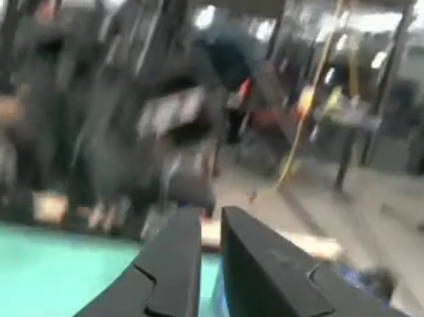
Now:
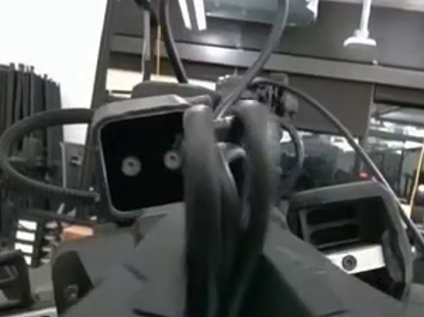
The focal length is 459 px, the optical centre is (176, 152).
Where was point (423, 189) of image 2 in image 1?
[326, 76]
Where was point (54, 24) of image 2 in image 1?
out of view
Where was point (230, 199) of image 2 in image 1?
moved
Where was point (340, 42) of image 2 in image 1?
out of view
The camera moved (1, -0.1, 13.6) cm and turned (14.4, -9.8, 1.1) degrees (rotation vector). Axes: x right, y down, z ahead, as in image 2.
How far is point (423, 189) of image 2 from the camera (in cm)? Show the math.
Match in image 1: (326, 76)
Lens distortion: small
With the camera's turn undone = (326, 76) rotated by (-14.4, 9.8, -1.1) degrees = (417, 187)
Shift in x = 417 - 423 = -6 px, too small to triangulate
Estimated depth ≈ 416.0 cm
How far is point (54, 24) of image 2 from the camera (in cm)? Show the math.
Match in image 1: out of view, so can't triangulate
Estimated depth ≈ 412.0 cm
